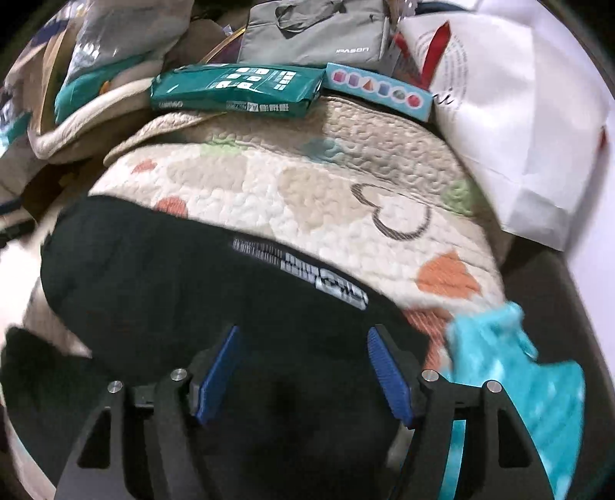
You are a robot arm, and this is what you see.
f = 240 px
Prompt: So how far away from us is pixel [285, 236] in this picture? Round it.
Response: 25 cm

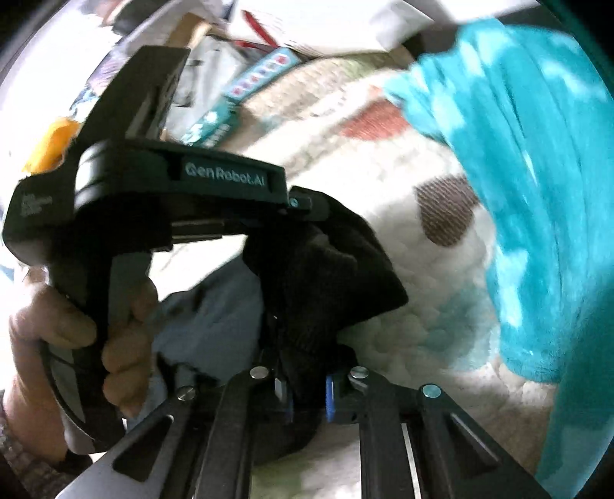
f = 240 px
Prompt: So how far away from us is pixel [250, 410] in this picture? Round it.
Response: 6 cm

